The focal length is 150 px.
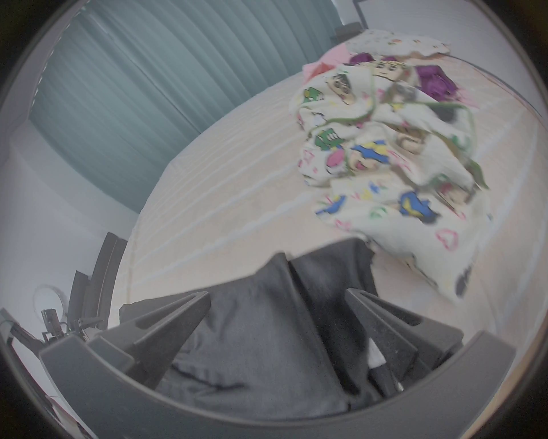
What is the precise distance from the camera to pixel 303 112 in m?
0.195

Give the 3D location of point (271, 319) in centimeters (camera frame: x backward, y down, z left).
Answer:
(-12.5, 9.5, 0.3)

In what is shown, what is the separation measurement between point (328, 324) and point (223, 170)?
36.3 centimetres

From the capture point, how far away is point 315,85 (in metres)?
0.167

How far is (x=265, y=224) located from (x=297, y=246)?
58 mm

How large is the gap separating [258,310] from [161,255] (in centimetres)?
31.7

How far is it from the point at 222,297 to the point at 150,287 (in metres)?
0.264

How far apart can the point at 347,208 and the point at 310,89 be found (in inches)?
7.82

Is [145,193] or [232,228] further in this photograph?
[145,193]

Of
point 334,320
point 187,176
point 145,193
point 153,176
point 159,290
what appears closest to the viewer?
point 334,320

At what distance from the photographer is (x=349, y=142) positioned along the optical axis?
14.6 cm

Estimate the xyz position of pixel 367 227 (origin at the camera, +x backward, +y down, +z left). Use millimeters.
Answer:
(-112, 6, -79)

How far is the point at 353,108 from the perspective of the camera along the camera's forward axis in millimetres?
138

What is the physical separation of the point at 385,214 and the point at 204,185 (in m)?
0.385

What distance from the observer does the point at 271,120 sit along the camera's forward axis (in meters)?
0.383

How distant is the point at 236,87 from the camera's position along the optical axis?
1.001m

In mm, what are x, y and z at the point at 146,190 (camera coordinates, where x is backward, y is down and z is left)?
(-1571, -393, 1700)

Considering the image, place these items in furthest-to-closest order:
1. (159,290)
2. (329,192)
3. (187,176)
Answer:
(187,176), (159,290), (329,192)

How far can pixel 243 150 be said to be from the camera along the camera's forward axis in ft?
1.165

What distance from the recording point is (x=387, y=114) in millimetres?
98

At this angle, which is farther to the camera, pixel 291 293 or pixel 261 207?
pixel 261 207

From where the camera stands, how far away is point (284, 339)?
10.9 cm

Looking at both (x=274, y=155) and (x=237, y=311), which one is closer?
(x=237, y=311)
